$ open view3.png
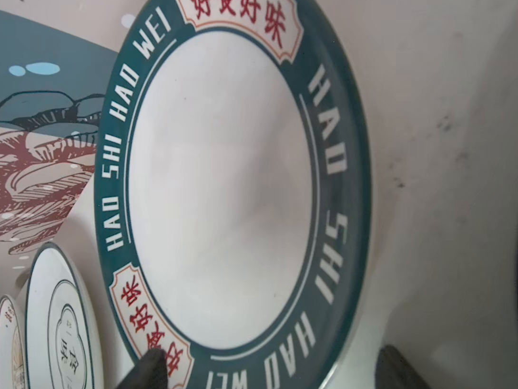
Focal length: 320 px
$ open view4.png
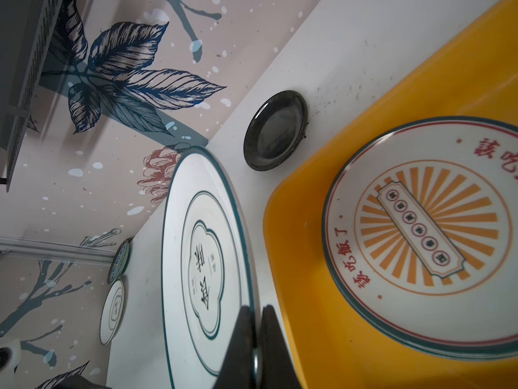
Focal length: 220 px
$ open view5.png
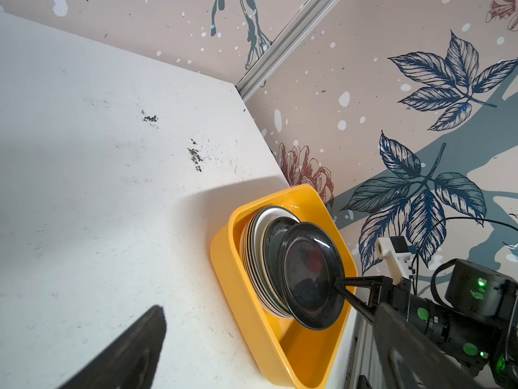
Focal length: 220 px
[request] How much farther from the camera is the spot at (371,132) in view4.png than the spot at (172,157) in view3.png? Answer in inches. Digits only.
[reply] 2.6
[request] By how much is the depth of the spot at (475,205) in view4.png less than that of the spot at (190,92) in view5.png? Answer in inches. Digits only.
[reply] 12.3
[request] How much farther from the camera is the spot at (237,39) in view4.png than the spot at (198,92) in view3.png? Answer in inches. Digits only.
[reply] 12.7
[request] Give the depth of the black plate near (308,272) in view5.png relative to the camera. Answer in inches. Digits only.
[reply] 14.3
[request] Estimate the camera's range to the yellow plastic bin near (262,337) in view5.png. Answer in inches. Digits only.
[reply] 10.9
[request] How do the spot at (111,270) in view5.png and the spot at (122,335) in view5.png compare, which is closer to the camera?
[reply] spot at (122,335) in view5.png
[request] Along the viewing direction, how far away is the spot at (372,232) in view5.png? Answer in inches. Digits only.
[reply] 23.3
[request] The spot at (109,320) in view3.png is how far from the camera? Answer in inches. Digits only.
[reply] 9.4
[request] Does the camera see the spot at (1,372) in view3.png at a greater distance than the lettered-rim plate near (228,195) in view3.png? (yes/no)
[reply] Yes
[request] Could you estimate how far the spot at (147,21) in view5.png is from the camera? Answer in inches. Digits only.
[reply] 15.7
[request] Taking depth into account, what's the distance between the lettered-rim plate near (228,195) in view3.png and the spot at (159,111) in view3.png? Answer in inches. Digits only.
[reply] 2.5
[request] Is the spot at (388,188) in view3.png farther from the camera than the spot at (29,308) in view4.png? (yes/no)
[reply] No
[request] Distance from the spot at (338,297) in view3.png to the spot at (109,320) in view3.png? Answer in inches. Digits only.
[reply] 8.0
